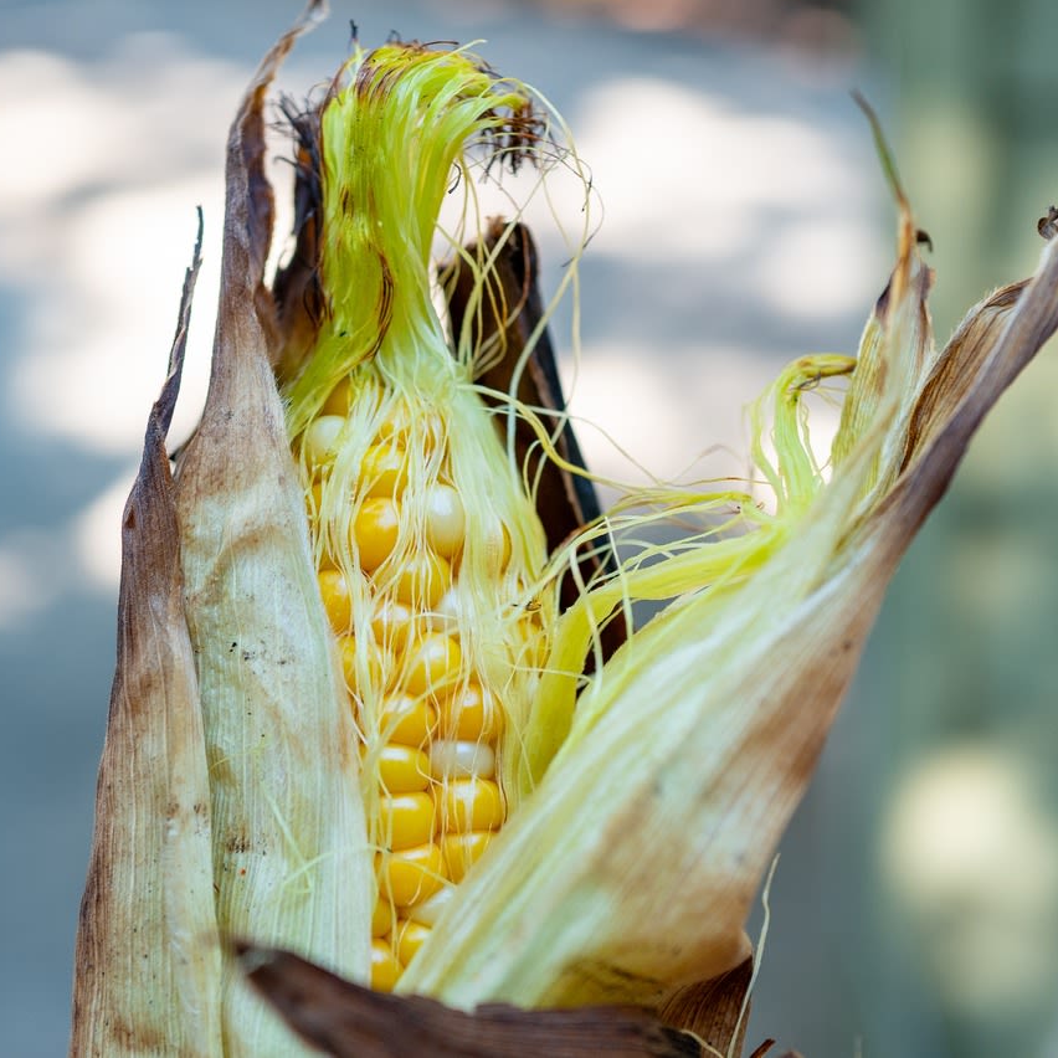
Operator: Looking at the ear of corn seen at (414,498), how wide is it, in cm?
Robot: 3.6 centimeters
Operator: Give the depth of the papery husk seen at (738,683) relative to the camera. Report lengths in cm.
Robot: 35.9 centimeters
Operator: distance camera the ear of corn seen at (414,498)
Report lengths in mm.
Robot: 418 millimeters
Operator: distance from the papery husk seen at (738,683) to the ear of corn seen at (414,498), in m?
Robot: 0.081 meters
